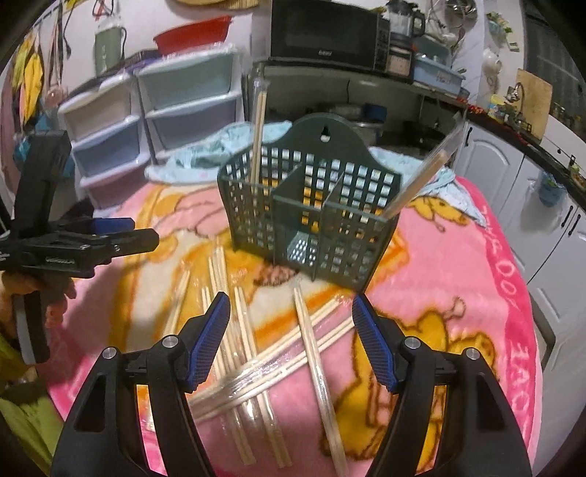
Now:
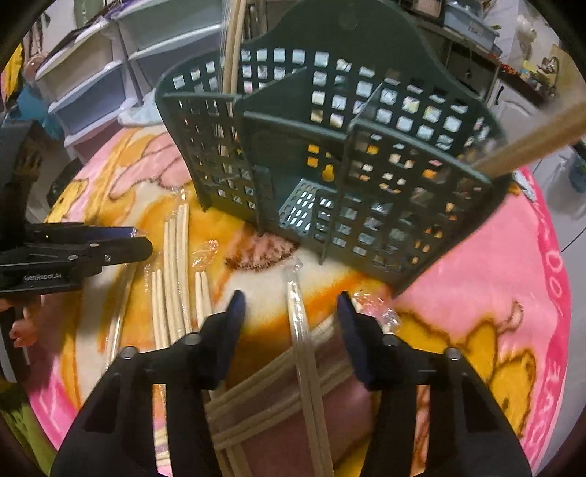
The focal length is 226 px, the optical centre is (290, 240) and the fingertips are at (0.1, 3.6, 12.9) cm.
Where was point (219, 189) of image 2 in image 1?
[249, 237]
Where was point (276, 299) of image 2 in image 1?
[287, 301]
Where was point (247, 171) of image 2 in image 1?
[271, 226]
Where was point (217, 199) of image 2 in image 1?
[245, 243]
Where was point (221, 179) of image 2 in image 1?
[252, 231]
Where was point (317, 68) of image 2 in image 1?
[307, 164]
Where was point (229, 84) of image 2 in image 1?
[254, 170]
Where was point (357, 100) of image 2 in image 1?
[330, 182]
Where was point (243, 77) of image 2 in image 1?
[262, 165]
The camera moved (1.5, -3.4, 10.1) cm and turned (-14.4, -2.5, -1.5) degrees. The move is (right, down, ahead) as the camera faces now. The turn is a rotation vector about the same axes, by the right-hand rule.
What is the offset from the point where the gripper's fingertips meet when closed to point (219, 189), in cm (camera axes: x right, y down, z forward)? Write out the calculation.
Match in image 1: (249, 237)
Lens distortion: small
Corrected for the turn = (249, 237) rotated by (14.4, 2.5, 1.5) degrees = (259, 178)
Parallax in x = 259 - 219 = 40 px
Pixels from centre = 259 - 290 = -31 px
Depth = (focal length * move right - pixels from centre * move ahead) / parallax = (226 * 1.5 - (-31) * 10.1) / 40 = (339 - (-313.1)) / 40 = 652.1 / 40 = 16.3 cm
Right of the camera ≈ -5.4 cm
Down from the camera ≈ -3.9 cm
Offset = (right, down, depth) - fingertips = (-5.4, -3.9, 16.3) - (0.1, 3.6, 12.9) = (-5.5, -7.5, 3.4) cm
Would closing now pinch that exact spot? no
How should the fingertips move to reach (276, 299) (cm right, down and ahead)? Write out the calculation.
Match in image 1: (287, 301)
Lens distortion: small
Corrected for the turn = (287, 301) rotated by (14.4, 2.5, 1.5) degrees = (296, 243)
Parallax in y = 243 - 299 = -56 px
Pixels from centre = 243 - 240 = 3 px
Depth = (focal length * move down - pixels from centre * move ahead) / parallax = (226 * (-3.4) - 3 * 10.1) / (-56) = (-768.4 - 30.3) / (-56) = -798.7 / (-56) = 14.3 cm
Right of the camera = (x - centre x) * depth / focal length = (276 - 290) * 14.3 / 226 = -0.9 cm
Down from the camera = (y - centre y) * depth / focal length = (299 - 240) * 14.3 / 226 = 3.7 cm
Offset = (right, down, depth) - fingertips = (-0.9, 3.7, 14.3) - (0.1, 3.6, 12.9) = (-1.0, 0.1, 1.4) cm
Would closing now pinch that exact spot? maybe
